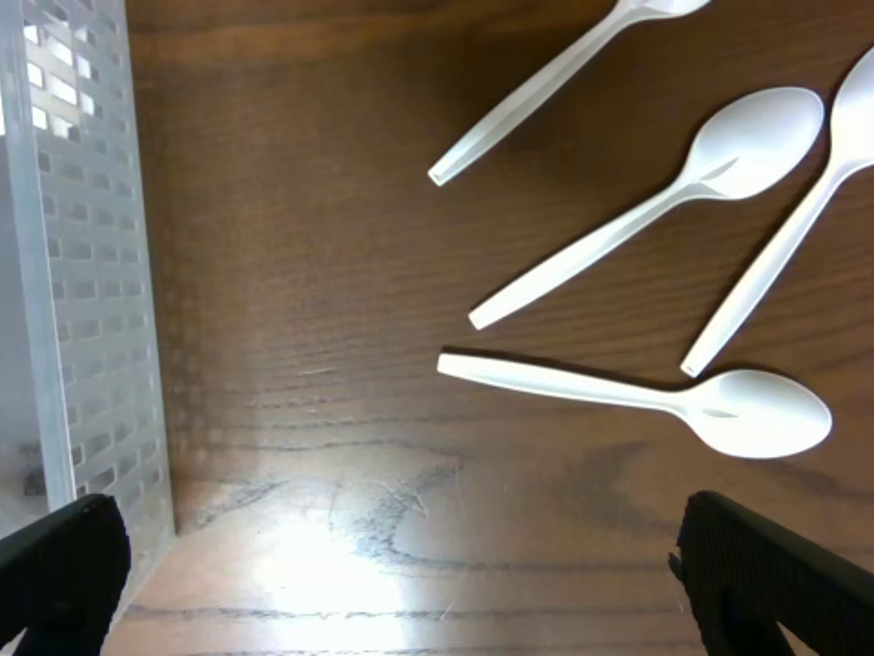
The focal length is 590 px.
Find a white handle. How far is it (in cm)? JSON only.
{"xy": [754, 283], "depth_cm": 24.4}
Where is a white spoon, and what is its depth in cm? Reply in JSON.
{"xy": [758, 418], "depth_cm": 24.7}
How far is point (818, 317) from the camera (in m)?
0.25
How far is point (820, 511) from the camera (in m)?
0.25
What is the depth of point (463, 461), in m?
0.26
